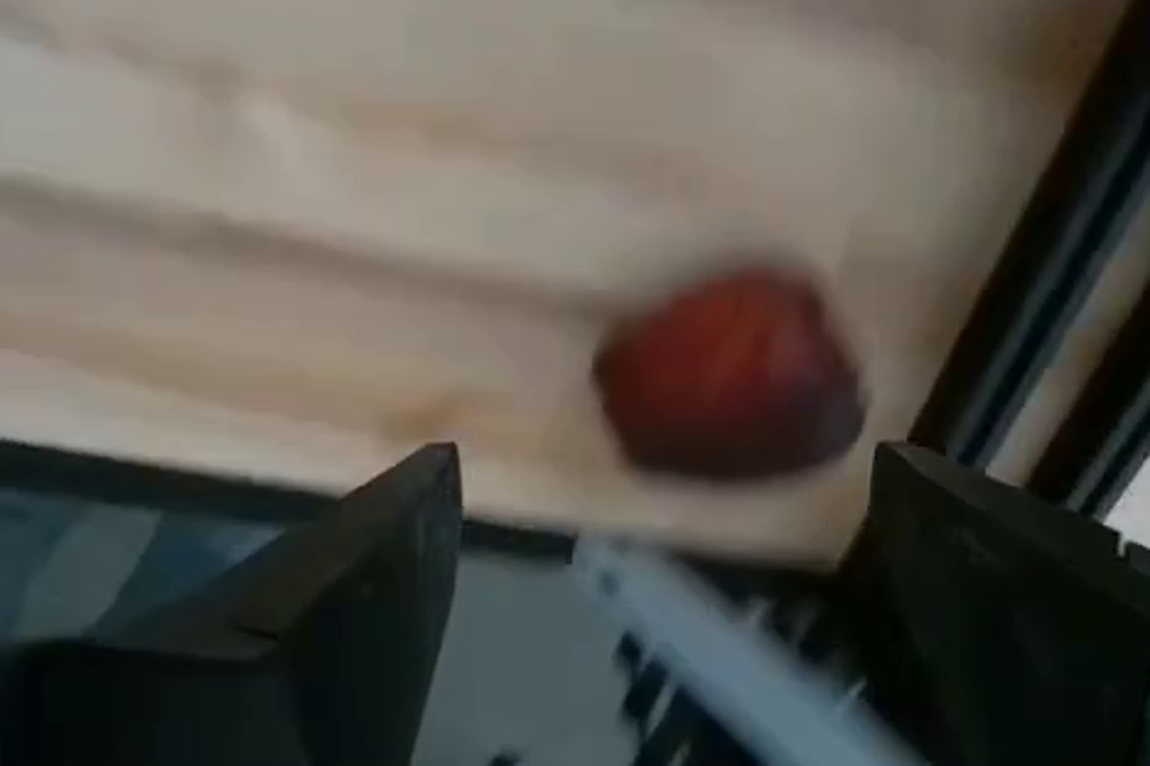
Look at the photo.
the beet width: 7.2 cm
